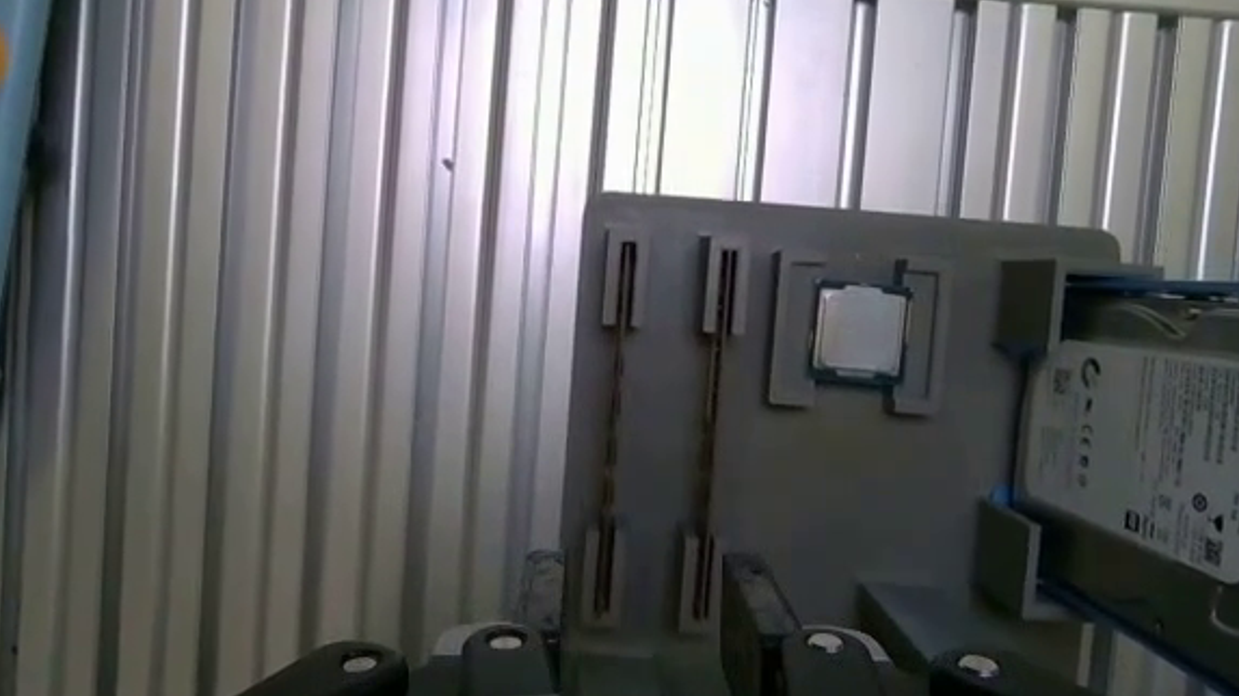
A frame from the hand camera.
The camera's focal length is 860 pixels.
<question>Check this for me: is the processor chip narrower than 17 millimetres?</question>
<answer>No.</answer>
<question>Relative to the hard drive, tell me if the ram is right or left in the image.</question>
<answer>Left.</answer>
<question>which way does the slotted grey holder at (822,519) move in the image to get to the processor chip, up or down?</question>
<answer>Up.</answer>
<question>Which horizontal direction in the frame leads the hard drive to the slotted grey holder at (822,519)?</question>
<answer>Left.</answer>
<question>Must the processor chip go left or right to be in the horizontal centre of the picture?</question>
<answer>Left.</answer>
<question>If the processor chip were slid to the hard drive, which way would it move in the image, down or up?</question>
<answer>Down.</answer>
